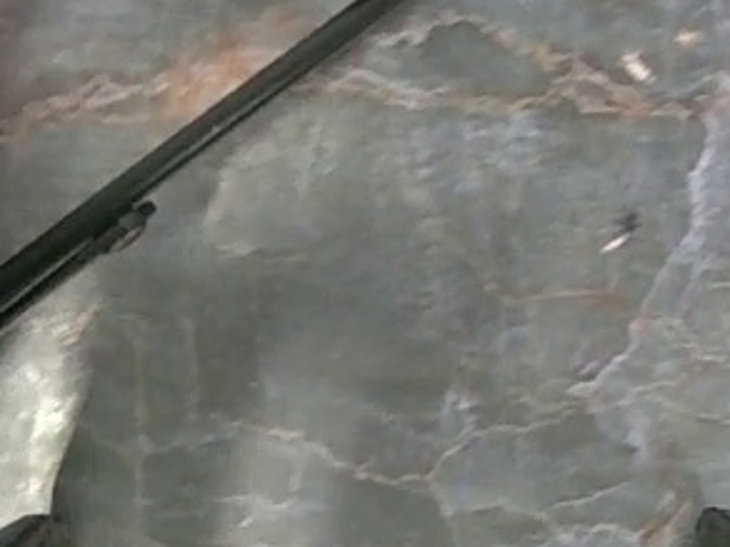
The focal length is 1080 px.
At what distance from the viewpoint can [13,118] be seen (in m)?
0.141

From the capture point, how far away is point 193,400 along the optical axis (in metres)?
0.147

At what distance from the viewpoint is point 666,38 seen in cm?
13.7

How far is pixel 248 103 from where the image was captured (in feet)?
0.451

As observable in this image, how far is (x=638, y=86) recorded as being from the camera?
0.453ft

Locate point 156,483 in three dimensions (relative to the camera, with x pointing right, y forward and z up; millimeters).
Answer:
(-29, 149, -29)

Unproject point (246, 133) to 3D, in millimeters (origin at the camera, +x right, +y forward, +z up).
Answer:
(-15, 141, 17)

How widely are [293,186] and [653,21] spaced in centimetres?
4.9

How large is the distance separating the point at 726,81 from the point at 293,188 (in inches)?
2.20

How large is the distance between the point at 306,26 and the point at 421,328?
1.61 inches

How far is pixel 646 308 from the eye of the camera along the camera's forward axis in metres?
0.142

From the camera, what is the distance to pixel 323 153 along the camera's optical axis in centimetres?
14.1

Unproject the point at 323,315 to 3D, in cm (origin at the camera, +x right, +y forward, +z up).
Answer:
(-0.5, 14.4, -0.6)

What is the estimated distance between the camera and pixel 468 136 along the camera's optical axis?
14.0 centimetres

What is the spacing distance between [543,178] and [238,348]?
46mm

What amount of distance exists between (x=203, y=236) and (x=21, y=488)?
4.5 centimetres

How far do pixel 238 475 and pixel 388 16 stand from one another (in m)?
0.064

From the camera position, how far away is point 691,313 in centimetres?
14.2
